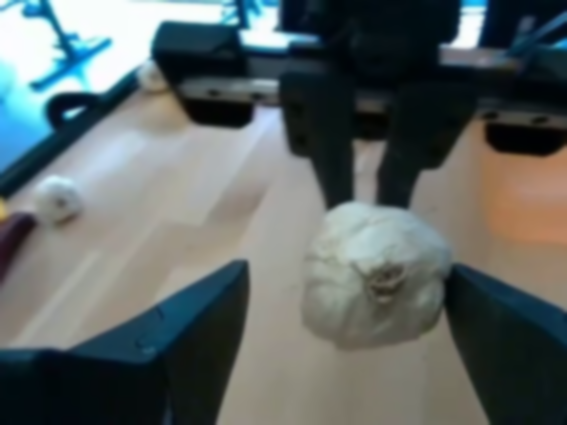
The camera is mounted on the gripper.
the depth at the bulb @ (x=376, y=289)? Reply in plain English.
Its depth is about 0.087 m.
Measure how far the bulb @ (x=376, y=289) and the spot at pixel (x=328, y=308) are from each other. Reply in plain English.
Approximately 0.012 m.
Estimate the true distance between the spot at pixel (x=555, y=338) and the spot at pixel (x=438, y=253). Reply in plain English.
~0.033 m
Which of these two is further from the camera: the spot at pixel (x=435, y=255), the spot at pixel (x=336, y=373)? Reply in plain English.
I think the spot at pixel (x=336, y=373).
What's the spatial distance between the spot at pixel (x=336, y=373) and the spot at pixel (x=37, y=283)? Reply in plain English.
It's about 0.288 m.
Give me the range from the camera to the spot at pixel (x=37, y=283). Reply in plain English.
0.370 m.
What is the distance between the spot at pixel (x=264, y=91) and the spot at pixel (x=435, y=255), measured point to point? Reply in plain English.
I'd say 0.110 m.
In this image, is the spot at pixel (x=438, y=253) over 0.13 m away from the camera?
nope
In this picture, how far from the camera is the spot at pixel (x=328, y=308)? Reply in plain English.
About 0.089 m from the camera.
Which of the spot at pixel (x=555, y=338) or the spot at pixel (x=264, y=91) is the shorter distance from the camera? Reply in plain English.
The spot at pixel (x=555, y=338) is closer.
